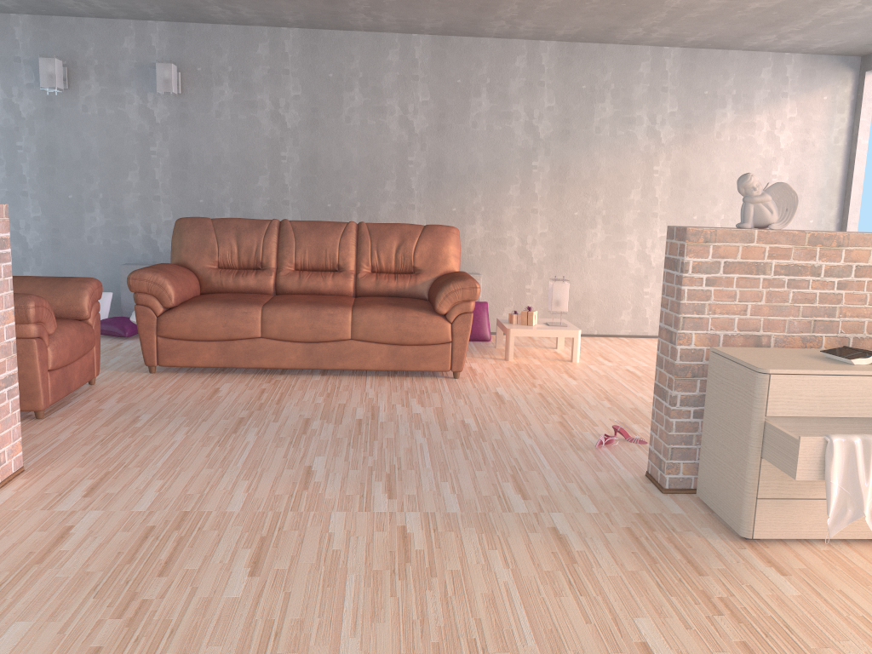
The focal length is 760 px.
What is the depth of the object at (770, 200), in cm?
295.5
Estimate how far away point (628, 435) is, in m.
3.671
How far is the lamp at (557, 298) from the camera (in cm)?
568.6
